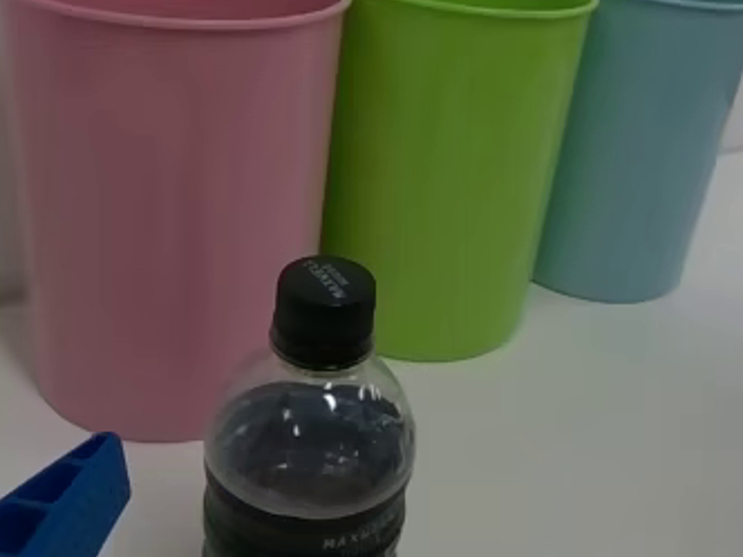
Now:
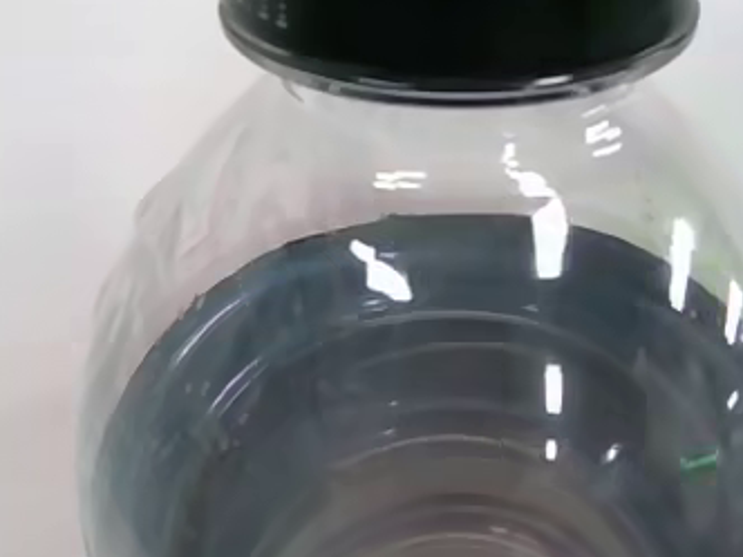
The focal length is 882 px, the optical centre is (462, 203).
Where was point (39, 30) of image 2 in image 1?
out of view
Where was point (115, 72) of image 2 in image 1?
out of view
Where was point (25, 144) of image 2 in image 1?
out of view
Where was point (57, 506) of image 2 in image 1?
out of view
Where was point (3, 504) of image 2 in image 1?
out of view
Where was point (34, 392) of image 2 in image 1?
out of view
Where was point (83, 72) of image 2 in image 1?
out of view
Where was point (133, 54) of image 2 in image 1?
out of view
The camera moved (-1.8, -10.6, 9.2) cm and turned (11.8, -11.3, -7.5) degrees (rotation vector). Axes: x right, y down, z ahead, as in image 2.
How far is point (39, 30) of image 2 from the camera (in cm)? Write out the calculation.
Match in image 1: out of view, so can't triangulate
Depth by eye ≈ 36.6 cm
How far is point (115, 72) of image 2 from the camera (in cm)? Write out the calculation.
Match in image 1: out of view, so can't triangulate
Depth by eye ≈ 38.0 cm
